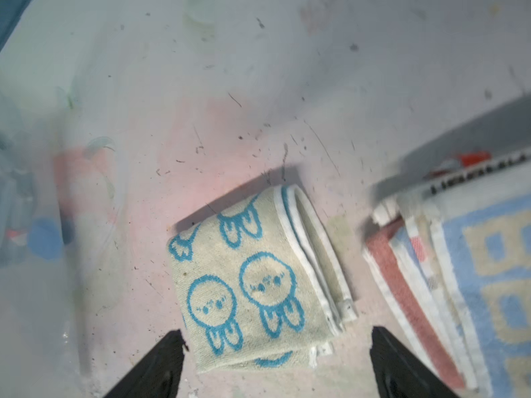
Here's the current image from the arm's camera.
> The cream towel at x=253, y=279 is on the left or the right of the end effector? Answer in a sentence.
Relative to the gripper, the cream towel at x=253, y=279 is on the left.
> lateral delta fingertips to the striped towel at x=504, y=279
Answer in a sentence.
I need to move sideways to line up with the striped towel at x=504, y=279, and the move is 13.9 cm to the right.
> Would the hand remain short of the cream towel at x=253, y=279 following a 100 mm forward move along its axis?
no
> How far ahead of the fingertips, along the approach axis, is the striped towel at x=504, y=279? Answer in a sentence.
The fingertips would draw level with the striped towel at x=504, y=279 after a forward move of 4.2 cm.
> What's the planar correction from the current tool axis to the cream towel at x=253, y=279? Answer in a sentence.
The alignment correction needed for the cream towel at x=253, y=279 in the tool frame is 1.7 cm to the left and 4.8 cm down.
